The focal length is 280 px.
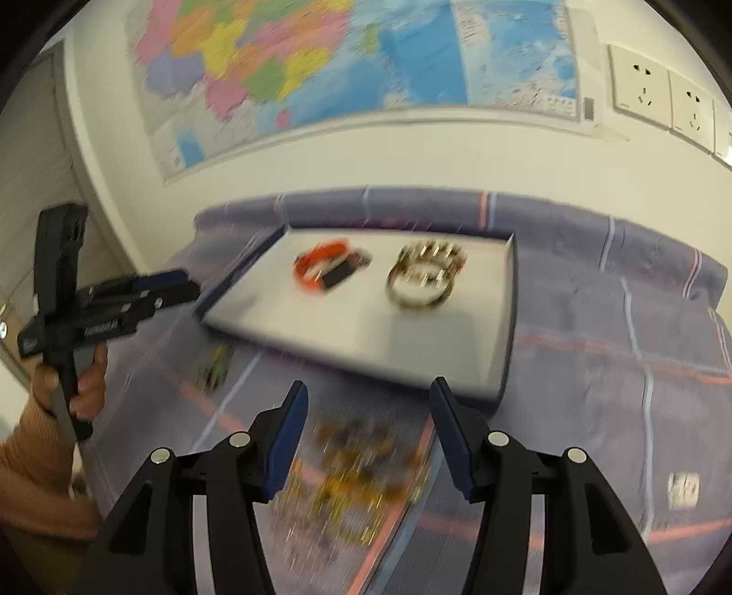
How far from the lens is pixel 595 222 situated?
0.239 meters

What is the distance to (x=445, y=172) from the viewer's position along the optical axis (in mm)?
316

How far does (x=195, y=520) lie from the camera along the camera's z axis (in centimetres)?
13.4

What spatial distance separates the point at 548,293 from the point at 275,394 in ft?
0.842

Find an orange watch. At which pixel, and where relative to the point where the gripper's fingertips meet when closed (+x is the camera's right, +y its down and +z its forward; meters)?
[327, 268], offset (-0.040, -0.084, 0.142)

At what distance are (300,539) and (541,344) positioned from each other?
8.65 inches

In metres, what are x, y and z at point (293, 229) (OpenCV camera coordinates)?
(-0.103, -0.121, 0.369)

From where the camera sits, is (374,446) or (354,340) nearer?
(374,446)

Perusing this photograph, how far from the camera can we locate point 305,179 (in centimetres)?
41.4

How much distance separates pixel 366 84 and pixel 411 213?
7.40 inches

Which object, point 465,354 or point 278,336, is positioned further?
point 278,336

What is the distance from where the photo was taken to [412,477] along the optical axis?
0.472 feet

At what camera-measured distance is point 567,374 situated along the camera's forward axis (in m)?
0.165

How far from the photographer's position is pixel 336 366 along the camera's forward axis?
0.188 metres

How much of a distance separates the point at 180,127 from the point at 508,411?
2.476 ft

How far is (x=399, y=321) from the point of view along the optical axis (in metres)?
0.237

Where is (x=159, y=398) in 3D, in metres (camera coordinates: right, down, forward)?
(-0.214, 0.085, 0.222)

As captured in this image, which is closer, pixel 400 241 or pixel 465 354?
pixel 465 354
